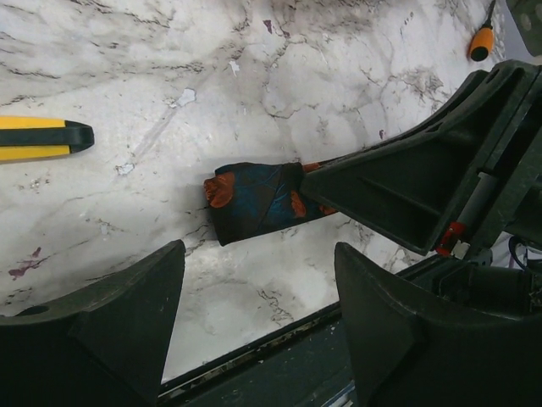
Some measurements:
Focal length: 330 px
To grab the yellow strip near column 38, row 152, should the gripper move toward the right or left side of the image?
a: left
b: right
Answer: a: left
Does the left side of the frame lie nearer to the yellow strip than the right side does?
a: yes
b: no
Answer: a: yes
